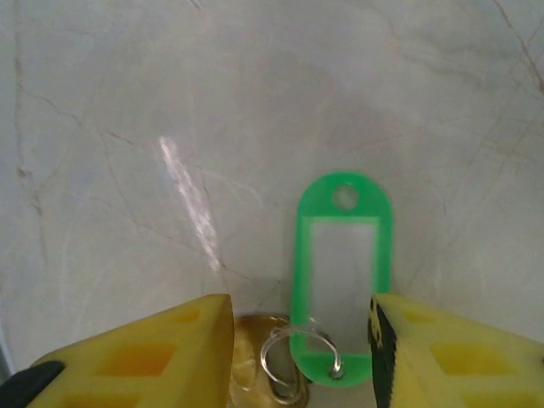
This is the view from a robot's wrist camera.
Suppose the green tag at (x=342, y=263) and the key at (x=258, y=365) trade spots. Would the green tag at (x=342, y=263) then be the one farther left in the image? yes
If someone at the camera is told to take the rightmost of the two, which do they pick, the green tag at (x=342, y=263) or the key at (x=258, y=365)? the green tag
